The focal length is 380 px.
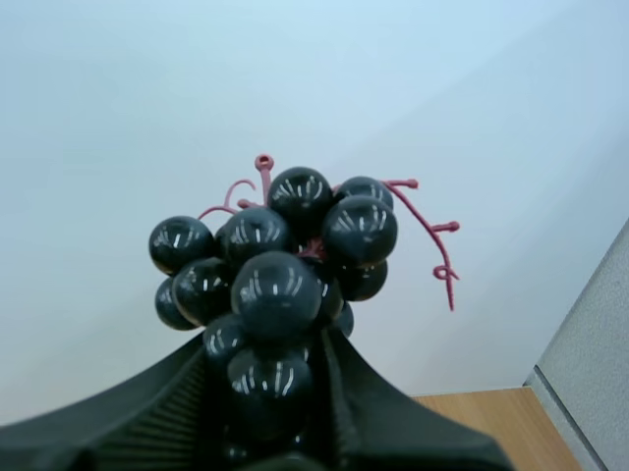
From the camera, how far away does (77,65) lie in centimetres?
26.4

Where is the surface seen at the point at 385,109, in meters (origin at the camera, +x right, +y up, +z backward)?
(0.056, 0.105, -0.307)

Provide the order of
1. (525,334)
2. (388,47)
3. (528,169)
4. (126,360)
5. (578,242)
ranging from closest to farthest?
(388,47) < (528,169) < (578,242) < (126,360) < (525,334)

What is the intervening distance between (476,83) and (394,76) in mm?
69

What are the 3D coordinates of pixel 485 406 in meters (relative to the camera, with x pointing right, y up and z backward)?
(0.250, -0.250, -0.562)

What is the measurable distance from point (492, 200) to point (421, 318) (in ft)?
0.56

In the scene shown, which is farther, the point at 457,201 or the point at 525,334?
the point at 525,334

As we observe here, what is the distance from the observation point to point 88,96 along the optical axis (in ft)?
0.91

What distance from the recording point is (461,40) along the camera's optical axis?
282 mm

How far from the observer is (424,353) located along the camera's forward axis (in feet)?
1.69

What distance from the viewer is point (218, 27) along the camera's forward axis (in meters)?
0.26

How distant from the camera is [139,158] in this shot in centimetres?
30.9

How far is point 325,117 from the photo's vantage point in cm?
30.6

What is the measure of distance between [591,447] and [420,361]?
23.5 centimetres

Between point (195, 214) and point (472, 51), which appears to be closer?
point (472, 51)

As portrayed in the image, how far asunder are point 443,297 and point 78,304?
15.92 inches

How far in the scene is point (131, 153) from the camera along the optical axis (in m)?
0.31
